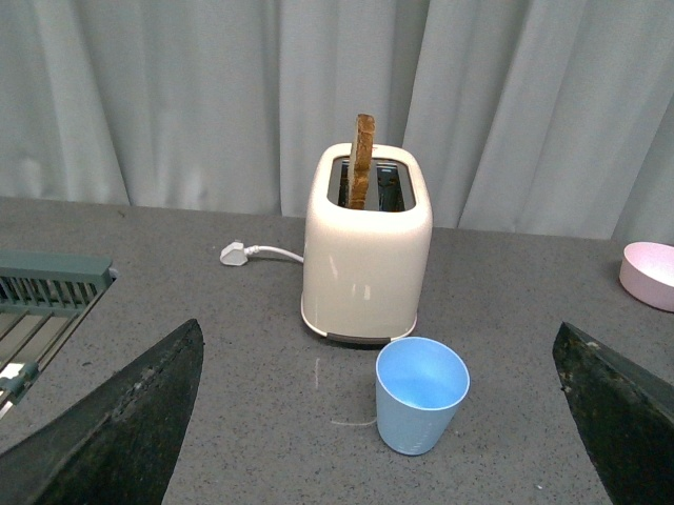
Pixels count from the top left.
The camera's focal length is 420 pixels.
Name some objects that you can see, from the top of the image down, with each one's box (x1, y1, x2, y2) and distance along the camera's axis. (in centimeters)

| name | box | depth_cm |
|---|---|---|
| bread slice | [346, 114, 375, 209] | 39.3 |
| cream toaster | [300, 143, 432, 344] | 42.2 |
| pink bowl | [619, 242, 674, 311] | 63.5 |
| green dish rack | [0, 250, 114, 419] | 59.3 |
| light blue cup | [376, 337, 470, 456] | 39.8 |

